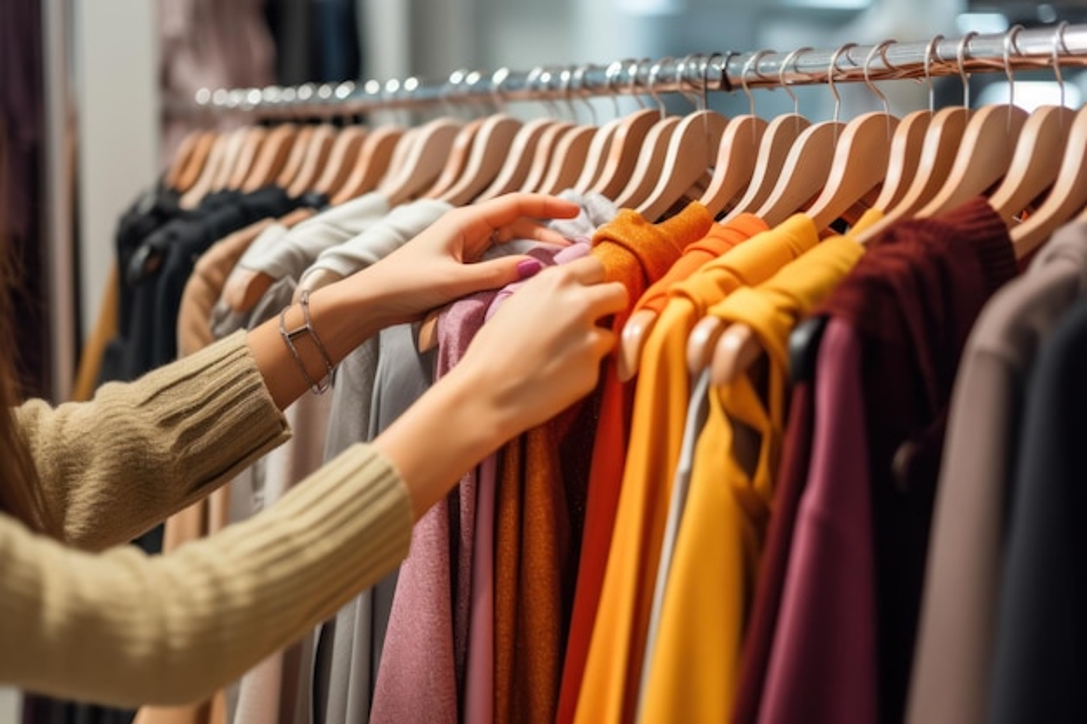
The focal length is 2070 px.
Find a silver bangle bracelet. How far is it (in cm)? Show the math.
Location: (316, 342)
Endpoints: (299, 297), (323, 393)
Apparent size = sqrt((323 - 299)^2 + (393 - 297)^2) = 99 px
Physical size: about 7.1 cm
Depth = focal length * physical size / apparent size = 2070 * 7.1 / 99 = 148.5 cm
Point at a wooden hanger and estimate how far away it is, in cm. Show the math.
Location: (929, 151)
Endpoints: (869, 242), (976, 33)
Apparent size = sqrt((976 - 869)^2 + (242 - 33)^2) = 235 px
Physical size: about 15.6 cm
Depth = focal length * physical size / apparent size = 2070 * 15.6 / 235 = 137.4 cm
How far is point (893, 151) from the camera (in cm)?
138.4
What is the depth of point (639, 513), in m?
1.222
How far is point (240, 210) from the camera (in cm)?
182.5
